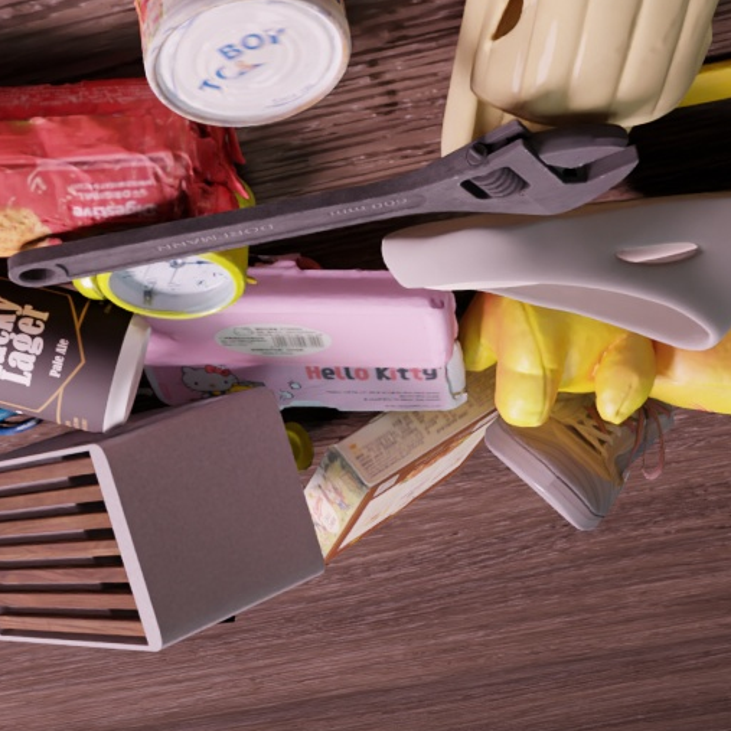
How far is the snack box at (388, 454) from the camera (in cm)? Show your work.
Edges: (311, 516), (494, 385)
Real span ≈ 15.5 cm
Span in the image = √((494 - 311)² + (516 - 385)²) = 225 px
Focal length ≈ 1320 px
Depth = focal length × real span / span in the image = 1320 × 15.5 / 225 = 90.9 cm
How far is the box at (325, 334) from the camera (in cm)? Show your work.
Edges: (150, 327), (458, 342)
Real span ≈ 18.2 cm
Span in the image = √((458 - 150)² + (342 - 327)²) = 308 px
Depth = focal length × real span / span in the image = 1320 × 18.2 / 308 = 78.0 cm
